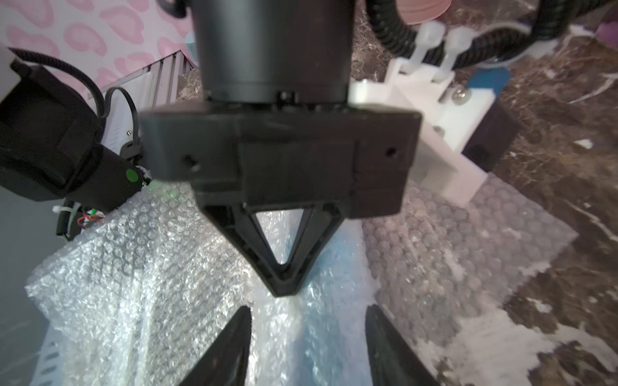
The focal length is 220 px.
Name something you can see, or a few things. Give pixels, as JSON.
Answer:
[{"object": "roll", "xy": [330, 267]}]

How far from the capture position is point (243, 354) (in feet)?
0.281

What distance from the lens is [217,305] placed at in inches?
7.83

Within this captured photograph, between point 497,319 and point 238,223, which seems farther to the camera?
point 497,319

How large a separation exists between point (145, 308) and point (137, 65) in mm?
469

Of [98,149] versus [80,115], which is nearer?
[80,115]

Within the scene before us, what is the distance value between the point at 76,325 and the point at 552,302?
16.33 inches

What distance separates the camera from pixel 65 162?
0.660 feet

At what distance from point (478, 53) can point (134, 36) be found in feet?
1.853

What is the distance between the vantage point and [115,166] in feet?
0.806

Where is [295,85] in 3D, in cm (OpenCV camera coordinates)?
(-0.3, -3.0, 6.4)

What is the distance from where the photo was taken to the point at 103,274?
23.2 cm

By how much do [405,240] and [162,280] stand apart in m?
0.243

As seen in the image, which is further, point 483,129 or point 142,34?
point 142,34

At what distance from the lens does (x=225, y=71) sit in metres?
0.063

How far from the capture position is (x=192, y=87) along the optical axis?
1.236 ft

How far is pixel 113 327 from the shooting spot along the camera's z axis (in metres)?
0.216

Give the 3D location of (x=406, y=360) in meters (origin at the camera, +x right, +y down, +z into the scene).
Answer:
(0.030, 0.047, 0.065)
